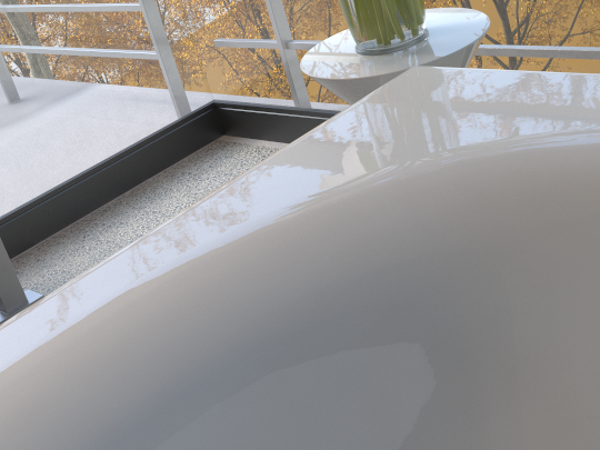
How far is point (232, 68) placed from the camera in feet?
175

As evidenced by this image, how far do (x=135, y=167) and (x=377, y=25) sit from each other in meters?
1.29

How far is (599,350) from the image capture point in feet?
3.14

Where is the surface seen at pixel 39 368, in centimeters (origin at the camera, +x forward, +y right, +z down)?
(87, -23, 12)

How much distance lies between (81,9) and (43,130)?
958mm

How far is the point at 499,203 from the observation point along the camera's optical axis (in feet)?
3.22

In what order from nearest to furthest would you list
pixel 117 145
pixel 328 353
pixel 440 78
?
1. pixel 328 353
2. pixel 440 78
3. pixel 117 145

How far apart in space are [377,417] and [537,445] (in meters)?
0.16

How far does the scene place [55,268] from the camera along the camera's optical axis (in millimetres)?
2301

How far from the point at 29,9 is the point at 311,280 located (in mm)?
7348

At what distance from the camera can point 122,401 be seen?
2.84ft

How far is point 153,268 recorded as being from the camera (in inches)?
38.6

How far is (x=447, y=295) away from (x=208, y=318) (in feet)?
0.78

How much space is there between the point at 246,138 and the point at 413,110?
159 centimetres

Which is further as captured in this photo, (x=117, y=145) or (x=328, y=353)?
(x=117, y=145)

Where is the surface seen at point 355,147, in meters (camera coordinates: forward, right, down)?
(1.12, 0.06, -0.09)

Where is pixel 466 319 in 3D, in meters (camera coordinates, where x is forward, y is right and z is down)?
(0.98, 0.17, 0.09)

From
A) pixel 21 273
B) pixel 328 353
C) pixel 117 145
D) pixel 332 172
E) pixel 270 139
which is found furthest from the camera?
pixel 117 145

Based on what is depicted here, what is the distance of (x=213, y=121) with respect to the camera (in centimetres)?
278

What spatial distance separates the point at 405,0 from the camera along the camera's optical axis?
4.76 feet

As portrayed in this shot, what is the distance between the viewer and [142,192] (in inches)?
102

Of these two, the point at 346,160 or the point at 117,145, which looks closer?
the point at 346,160

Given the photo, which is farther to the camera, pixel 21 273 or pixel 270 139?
pixel 270 139
